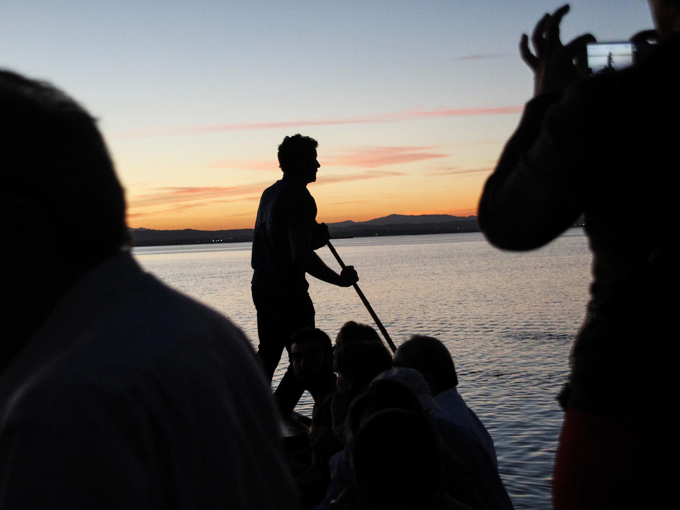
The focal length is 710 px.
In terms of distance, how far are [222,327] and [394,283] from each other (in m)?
33.3

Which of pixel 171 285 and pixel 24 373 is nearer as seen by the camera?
pixel 24 373

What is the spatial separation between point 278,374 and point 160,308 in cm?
1039

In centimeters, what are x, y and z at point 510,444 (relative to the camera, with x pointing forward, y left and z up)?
(722, -172, -192)

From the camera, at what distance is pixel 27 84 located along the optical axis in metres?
1.13

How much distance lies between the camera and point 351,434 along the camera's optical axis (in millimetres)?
2981

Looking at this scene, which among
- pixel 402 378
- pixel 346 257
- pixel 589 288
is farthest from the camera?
pixel 346 257

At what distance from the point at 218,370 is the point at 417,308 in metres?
21.4

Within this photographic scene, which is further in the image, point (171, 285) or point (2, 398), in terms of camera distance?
point (171, 285)

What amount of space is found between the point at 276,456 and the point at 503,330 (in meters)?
16.1

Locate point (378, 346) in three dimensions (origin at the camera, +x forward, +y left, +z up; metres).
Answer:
(3.85, -0.21, -0.49)

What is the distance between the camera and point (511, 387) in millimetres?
10153

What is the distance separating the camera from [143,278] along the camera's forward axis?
1.19 metres

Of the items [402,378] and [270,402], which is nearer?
[270,402]

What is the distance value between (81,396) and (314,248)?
407 centimetres

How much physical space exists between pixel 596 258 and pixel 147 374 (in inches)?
35.3

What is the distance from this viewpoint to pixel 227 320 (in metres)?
1.28

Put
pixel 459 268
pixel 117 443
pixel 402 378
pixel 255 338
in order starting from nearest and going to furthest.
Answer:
pixel 117 443
pixel 402 378
pixel 255 338
pixel 459 268

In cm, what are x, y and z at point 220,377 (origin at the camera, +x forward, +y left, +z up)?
(113, 19, -19)

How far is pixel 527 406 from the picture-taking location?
8848 millimetres

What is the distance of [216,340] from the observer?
1164 mm

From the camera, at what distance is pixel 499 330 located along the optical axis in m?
16.7

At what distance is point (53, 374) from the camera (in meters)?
0.94
